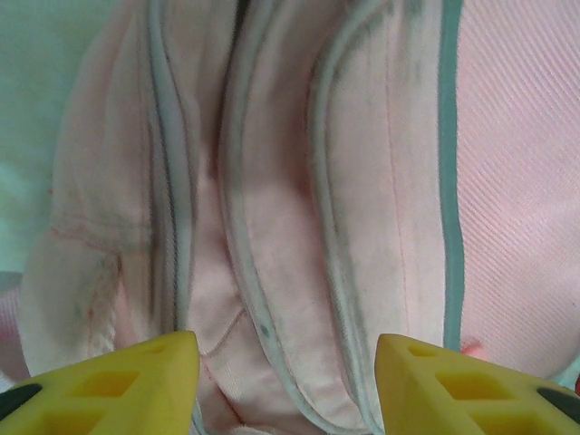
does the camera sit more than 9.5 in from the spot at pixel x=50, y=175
nope
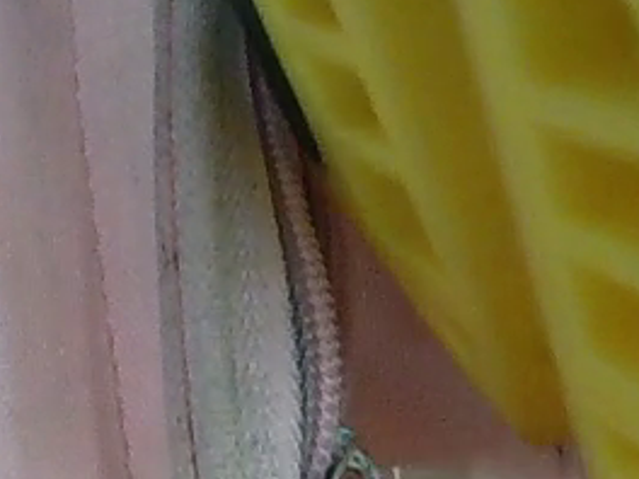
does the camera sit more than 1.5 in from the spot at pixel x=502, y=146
yep
